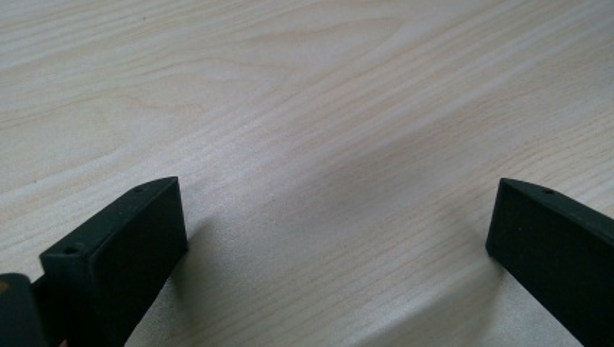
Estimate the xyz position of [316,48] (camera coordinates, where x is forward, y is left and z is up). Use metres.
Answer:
(0.184, -0.005, 0.074)

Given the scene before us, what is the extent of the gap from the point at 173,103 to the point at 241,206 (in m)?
0.07

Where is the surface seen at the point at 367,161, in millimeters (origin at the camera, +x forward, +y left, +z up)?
(156, -30, 6)

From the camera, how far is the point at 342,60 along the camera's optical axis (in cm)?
18.0

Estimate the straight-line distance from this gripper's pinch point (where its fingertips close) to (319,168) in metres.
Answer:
0.04

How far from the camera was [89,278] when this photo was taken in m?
0.06

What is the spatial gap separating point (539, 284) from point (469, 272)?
51mm

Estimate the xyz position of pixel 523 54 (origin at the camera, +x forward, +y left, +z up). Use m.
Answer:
(0.183, -0.127, 0.070)

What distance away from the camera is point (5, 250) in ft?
0.45

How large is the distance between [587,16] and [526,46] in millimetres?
49

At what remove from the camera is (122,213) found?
0.256ft

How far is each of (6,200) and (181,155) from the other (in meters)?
0.08

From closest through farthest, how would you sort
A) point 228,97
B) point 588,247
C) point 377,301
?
point 588,247 → point 377,301 → point 228,97

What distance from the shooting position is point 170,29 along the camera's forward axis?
191mm

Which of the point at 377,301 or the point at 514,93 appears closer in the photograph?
the point at 377,301

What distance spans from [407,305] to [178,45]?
185 mm

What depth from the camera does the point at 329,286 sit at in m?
0.14

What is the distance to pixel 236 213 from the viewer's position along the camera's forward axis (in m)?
0.15

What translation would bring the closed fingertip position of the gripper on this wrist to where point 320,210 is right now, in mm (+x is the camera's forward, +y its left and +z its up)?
(33, 3, -10)

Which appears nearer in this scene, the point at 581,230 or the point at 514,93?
the point at 581,230

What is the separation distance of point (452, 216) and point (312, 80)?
0.10m

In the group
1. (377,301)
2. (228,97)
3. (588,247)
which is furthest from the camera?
(228,97)

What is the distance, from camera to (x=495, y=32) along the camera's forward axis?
18.9 cm

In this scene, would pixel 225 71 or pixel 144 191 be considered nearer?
pixel 144 191

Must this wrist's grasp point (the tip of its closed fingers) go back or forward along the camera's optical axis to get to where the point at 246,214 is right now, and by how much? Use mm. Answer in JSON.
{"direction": "forward", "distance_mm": 32}

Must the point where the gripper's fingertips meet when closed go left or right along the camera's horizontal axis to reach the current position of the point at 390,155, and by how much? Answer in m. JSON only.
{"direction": "right", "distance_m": 0.032}

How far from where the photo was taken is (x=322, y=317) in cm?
13.0
